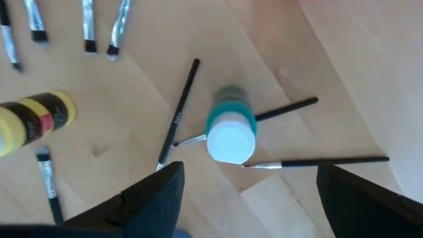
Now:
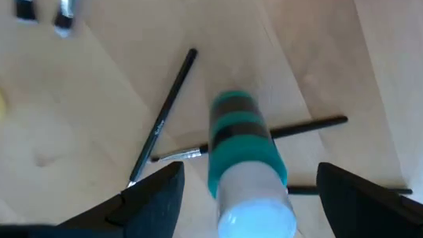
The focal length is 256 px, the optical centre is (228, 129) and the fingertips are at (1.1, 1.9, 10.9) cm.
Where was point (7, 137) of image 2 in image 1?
[74, 135]
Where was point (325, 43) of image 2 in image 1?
[290, 45]
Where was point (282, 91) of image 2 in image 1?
[264, 83]
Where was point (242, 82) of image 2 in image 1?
[234, 78]
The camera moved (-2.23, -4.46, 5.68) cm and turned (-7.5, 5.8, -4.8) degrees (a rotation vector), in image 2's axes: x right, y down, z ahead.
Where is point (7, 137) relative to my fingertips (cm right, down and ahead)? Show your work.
Same point in image 1: (74, 135)
Lens distortion: small
With the camera's turn undone = (74, 135) rotated by (7.5, -5.8, 4.8) degrees = (36, 85)
Disparity in y = 85 - 137 = -52 px
Pixels from centre = 85 - 129 = -44 px
Depth = (focal length · move down - pixels from centre · move ahead) / disparity = (256 · (-4.46) - (-44) · 5.68) / (-52) = (-1141.76 - (-249.92)) / (-52) = -891.84 / (-52) = 17.2 cm
Right of the camera ≈ -15.1 cm
Down from the camera ≈ 0.5 cm
Offset = (right, down, depth) - fingertips = (-15.1, 0.5, 17.2) - (1.1, 1.9, 10.9) = (-16.2, -1.4, 6.3) cm
Between the fingers? no
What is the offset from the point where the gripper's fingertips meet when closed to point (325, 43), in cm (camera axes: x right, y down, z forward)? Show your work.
Same point in image 1: (290, 45)
Lens distortion: small
With the camera's turn undone = (290, 45) rotated by (7.5, -5.8, 4.8) degrees = (274, 13)
Disparity in x = 274 - 325 = -51 px
Pixels from centre = 274 - 228 = 46 px
Depth = (focal length · move right - pixels from centre · move ahead) / disparity = (256 · (-2.23) - 46 · 5.68) / (-51) = (-570.88 - 261.28) / (-51) = -832.16 / (-51) = 16.3 cm
Right of the camera = (x - centre x) · depth / focal length = (325 - 228) · 16.3 / 256 = 6.2 cm
Down from the camera = (y - centre y) · depth / focal length = (43 - 129) · 16.3 / 256 = -5.5 cm
Offset = (right, down, depth) - fingertips = (6.2, -5.5, 16.3) - (1.1, 1.9, 10.9) = (5.1, -7.4, 5.4) cm
Between the fingers? no
